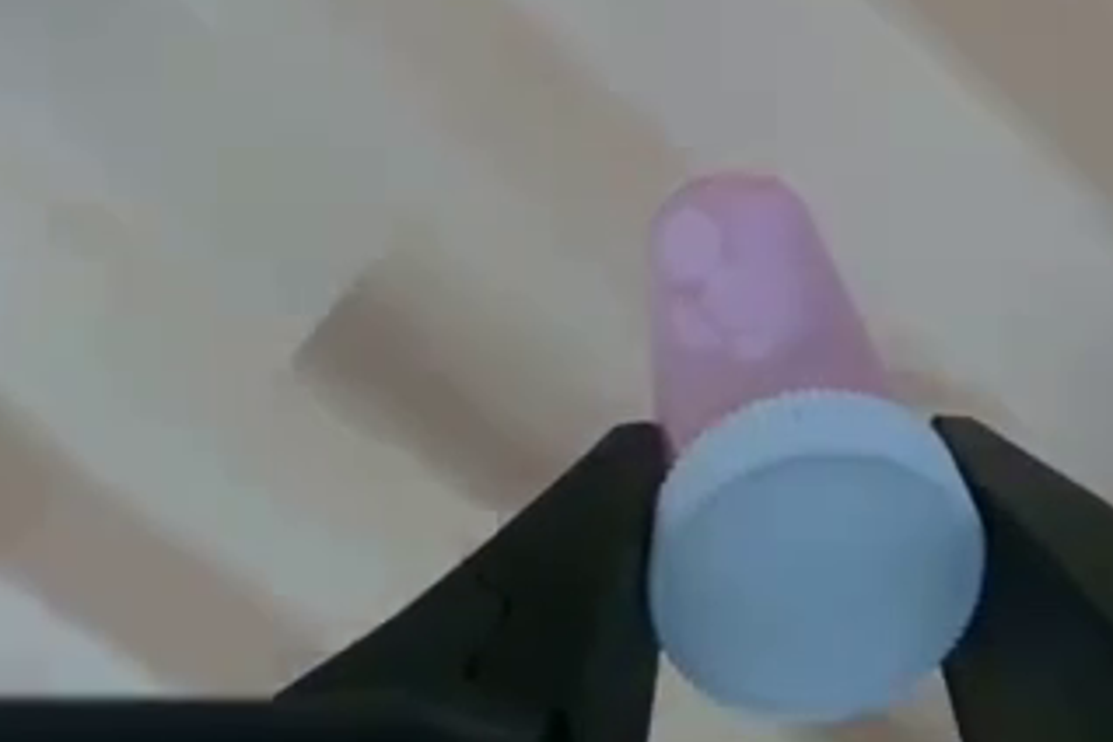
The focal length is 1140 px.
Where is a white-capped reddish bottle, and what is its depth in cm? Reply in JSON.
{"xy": [817, 551], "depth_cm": 8.4}
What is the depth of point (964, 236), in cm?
22.0
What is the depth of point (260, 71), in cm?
21.0
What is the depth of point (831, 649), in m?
0.086
